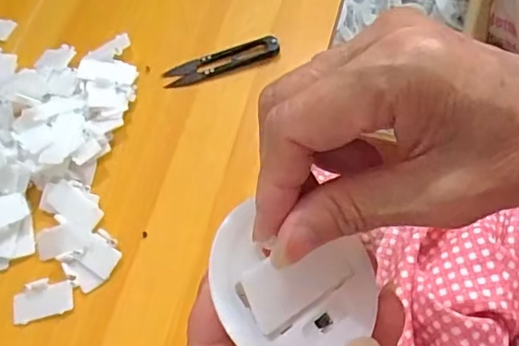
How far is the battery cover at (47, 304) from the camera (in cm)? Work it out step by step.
Edges: (12, 307), (73, 290)
Actual size: about 4.7 cm
Size in the image = sqrt((73 - 12)^2 + (307 - 290)^2) = 63 px
Focal length: about 540 px
Depth = focal length * actual size / size in the image = 540 * 4.7 / 63 = 40.3 cm
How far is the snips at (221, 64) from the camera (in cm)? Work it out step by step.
Edges: (165, 86), (280, 47)
Actual size: about 10.5 cm
Size in the image = sqrt((280 - 165)^2 + (86 - 47)^2) = 121 px
Depth = focal length * actual size / size in the image = 540 * 10.5 / 121 = 46.9 cm
